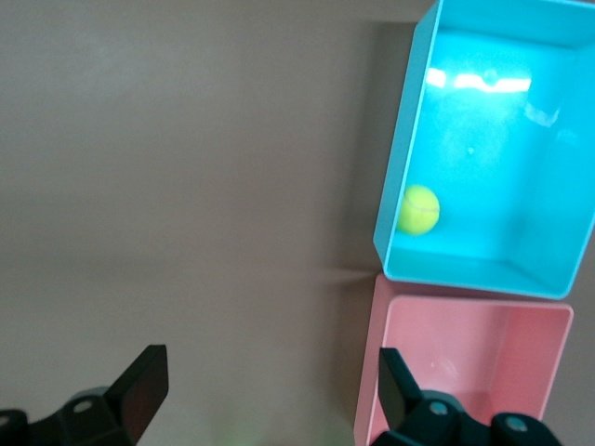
After a 0.18 m push forward along its pointing axis, is the end effector still shy of the yellow-green tennis ball at 420,206? Answer yes or no. yes
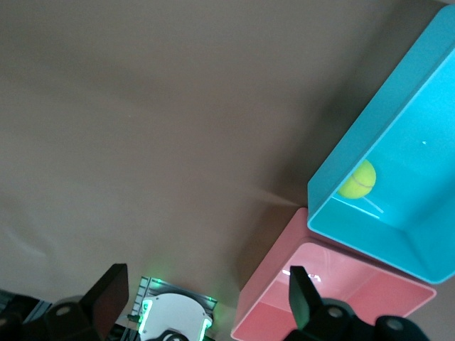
After a 0.1 m push forward along its pointing axis, is the end effector still shy of the yellow-green tennis ball at 359,184? Answer yes or no. yes
